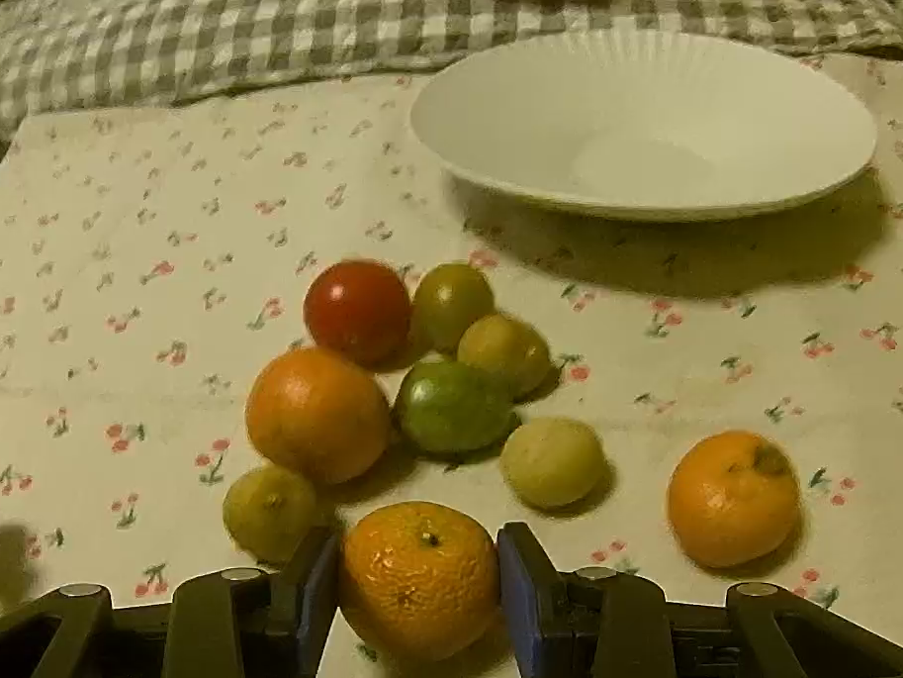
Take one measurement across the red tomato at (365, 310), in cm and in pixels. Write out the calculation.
Real span ≈ 3.7 cm
Opposite edges: (311, 286), (409, 331)
Apparent span = sqrt((409 - 311)^2 + (331 - 286)^2) = 108 px
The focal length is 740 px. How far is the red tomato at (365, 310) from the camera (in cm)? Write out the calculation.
Distance = focal length * real span / apparent span = 740 * 3.7 / 108 = 25.4 cm
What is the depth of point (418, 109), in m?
0.321
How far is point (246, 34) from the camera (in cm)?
47.7
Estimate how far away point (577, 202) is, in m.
0.235
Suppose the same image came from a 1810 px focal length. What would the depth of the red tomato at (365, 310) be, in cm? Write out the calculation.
Distance = focal length * real span / apparent span = 1810 * 3.7 / 108 = 62.0 cm
